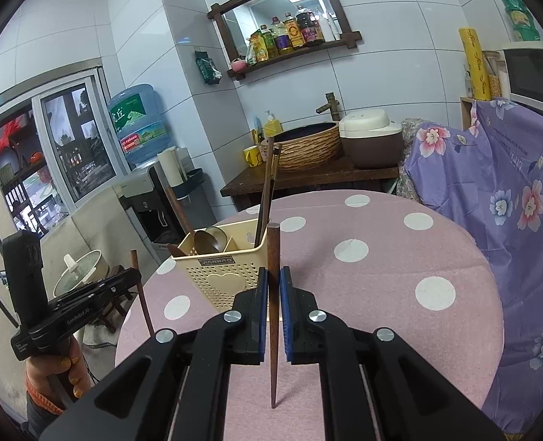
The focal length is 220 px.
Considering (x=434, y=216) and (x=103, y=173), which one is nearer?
(x=434, y=216)

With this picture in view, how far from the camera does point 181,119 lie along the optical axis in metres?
0.95

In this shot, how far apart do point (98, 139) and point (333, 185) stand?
4.201 feet

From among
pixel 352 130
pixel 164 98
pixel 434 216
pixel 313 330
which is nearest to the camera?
pixel 313 330

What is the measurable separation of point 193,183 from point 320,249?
0.73 m

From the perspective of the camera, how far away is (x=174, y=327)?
36.7 centimetres

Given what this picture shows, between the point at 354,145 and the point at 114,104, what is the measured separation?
1.07m

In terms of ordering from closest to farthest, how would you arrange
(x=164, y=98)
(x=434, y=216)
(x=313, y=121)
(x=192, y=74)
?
(x=434, y=216) < (x=192, y=74) < (x=164, y=98) < (x=313, y=121)

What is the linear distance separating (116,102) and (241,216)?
0.83m

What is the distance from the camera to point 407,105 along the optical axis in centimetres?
86.7

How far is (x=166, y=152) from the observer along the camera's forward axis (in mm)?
830

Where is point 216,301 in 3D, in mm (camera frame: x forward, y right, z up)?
(333, -89, -131)

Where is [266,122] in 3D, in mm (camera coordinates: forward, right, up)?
(1223, -29, 582)

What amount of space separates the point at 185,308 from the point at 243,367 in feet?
0.66

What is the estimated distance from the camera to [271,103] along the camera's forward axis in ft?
3.76

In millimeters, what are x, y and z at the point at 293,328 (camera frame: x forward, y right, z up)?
(70, 8, -38)

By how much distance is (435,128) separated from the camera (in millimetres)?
555

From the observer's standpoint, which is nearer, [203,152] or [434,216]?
[434,216]

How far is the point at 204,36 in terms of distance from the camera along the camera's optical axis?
0.88 meters

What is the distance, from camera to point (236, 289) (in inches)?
11.71

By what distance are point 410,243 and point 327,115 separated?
940mm

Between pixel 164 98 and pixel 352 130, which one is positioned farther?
pixel 164 98

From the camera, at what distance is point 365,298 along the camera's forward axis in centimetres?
30.9
